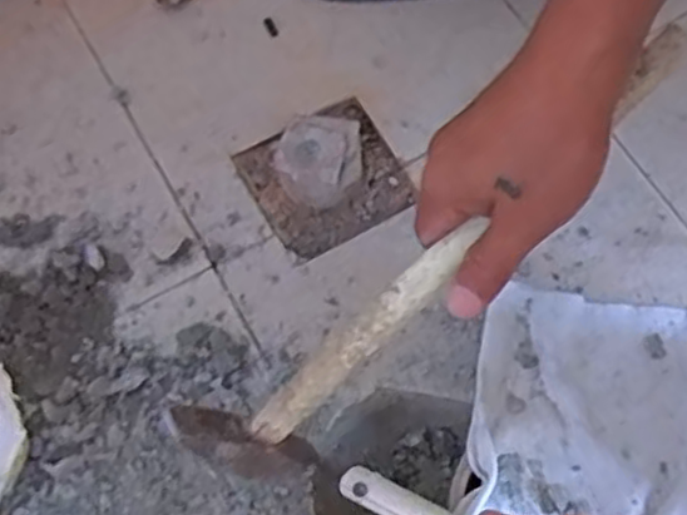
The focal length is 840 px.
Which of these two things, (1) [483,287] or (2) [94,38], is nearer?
(1) [483,287]

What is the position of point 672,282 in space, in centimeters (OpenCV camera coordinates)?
(22.6, 1.7, 56.2)

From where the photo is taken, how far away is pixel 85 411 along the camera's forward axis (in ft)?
1.823

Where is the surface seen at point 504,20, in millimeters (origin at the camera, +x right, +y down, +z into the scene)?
(126, -184, 655)

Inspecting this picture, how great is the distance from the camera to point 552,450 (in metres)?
0.519

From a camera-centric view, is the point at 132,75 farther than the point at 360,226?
Yes

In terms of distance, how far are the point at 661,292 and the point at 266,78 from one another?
335mm

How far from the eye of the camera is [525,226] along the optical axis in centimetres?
38.1

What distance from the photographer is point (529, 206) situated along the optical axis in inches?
14.82

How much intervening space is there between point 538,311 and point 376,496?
0.520 ft

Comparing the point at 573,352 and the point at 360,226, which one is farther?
the point at 360,226

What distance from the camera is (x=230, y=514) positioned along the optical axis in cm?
52.3

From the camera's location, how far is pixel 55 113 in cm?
66.3

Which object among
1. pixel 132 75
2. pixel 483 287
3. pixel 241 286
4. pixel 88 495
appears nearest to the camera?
pixel 483 287

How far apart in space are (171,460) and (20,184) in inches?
9.49

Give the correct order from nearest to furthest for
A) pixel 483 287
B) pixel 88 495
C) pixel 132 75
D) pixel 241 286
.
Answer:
pixel 483 287, pixel 88 495, pixel 241 286, pixel 132 75

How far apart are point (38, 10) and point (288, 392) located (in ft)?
1.435

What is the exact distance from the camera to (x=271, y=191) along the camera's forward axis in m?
0.619

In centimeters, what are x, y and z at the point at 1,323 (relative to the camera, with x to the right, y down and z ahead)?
(-22.6, 4.5, 58.4)

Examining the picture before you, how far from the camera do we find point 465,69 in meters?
0.643

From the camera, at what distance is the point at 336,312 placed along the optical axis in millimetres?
577

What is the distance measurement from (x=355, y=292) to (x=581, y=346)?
156mm

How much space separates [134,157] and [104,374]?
0.166 meters
